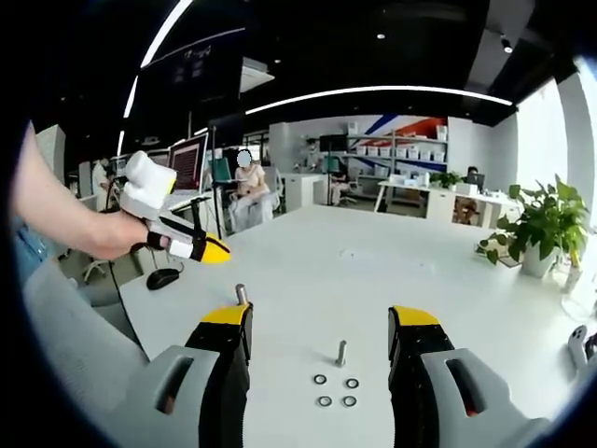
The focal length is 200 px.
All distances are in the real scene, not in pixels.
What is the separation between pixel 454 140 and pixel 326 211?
5.76 m

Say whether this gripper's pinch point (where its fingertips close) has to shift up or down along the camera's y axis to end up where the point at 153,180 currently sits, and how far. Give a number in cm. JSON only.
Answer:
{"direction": "up", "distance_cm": 10.9}

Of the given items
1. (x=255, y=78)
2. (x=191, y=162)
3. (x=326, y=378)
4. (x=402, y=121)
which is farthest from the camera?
(x=402, y=121)

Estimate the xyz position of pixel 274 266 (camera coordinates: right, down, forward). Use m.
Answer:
(-0.112, 0.118, 0.546)

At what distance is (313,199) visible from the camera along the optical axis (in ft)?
15.20

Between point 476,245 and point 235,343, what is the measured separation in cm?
93.9

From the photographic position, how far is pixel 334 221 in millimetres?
964

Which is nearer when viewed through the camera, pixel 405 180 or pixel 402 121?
pixel 405 180

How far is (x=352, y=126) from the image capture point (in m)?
5.64

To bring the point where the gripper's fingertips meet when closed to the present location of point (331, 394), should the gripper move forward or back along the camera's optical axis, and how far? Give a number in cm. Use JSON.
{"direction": "forward", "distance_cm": 6.5}

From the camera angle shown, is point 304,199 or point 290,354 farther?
point 304,199

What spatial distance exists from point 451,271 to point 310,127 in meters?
6.51

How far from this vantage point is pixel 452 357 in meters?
0.05

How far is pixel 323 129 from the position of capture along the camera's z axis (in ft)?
19.41

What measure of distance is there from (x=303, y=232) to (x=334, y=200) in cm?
430.1

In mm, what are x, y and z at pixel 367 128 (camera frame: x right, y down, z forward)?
(1669, -3011, 5514)

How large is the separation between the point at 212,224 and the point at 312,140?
15.278 ft

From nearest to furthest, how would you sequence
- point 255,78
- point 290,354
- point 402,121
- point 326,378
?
1. point 326,378
2. point 290,354
3. point 255,78
4. point 402,121

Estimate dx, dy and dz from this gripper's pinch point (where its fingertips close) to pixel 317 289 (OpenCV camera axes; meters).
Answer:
(-0.004, 0.095, 0.316)

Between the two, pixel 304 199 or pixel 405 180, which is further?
pixel 304 199

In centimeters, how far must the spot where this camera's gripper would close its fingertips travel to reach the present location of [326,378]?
18.9

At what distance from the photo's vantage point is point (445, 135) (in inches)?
178.51

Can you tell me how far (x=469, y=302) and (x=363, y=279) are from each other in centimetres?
28.7

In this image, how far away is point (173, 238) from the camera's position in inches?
8.12

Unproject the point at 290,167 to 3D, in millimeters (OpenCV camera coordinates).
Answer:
(-780, -1876, 6276)

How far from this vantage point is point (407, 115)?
489.1 cm

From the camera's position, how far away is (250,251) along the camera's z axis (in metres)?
0.64
